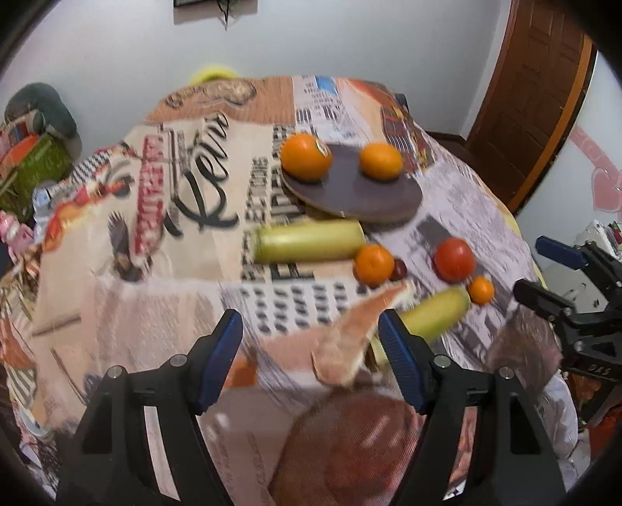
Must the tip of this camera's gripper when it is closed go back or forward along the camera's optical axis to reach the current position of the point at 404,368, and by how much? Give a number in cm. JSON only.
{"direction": "back", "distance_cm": 5.7}

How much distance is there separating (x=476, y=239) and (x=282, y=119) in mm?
410

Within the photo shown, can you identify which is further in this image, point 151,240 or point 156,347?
point 151,240

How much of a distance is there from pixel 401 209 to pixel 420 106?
174.3 cm

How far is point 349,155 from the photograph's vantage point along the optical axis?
35.9cm

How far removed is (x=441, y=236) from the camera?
28.0 centimetres

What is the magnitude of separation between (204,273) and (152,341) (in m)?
0.08

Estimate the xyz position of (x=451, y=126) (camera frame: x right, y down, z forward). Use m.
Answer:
(1.270, -1.136, 1.695)

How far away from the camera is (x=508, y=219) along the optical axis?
0.34 metres

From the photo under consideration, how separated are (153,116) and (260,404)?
52.6cm

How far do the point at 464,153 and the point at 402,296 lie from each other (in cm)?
222.8

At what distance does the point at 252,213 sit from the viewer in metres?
0.26

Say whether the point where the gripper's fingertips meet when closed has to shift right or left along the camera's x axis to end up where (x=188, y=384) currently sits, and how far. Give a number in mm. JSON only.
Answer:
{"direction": "left", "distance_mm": 39}

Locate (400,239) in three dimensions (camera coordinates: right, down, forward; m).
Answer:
(0.103, -0.013, 0.264)

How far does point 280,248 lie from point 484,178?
2050 millimetres

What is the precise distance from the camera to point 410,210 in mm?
271

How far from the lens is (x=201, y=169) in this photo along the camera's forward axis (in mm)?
288

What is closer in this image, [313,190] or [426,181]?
[313,190]

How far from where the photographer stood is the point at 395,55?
1.07 m

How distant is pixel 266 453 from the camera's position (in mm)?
120

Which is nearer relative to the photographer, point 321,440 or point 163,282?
point 321,440

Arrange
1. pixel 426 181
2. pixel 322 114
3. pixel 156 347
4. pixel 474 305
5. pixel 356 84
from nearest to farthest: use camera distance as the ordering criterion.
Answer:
pixel 156 347
pixel 474 305
pixel 426 181
pixel 322 114
pixel 356 84

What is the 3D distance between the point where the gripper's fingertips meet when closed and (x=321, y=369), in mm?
47

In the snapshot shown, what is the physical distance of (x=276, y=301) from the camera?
207mm

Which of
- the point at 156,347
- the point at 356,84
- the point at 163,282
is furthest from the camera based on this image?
the point at 356,84

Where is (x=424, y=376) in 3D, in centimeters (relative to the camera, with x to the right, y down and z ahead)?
(3.7, 4.1, 6.4)

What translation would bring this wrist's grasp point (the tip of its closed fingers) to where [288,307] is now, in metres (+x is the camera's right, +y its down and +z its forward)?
(-0.020, 0.014, 0.073)
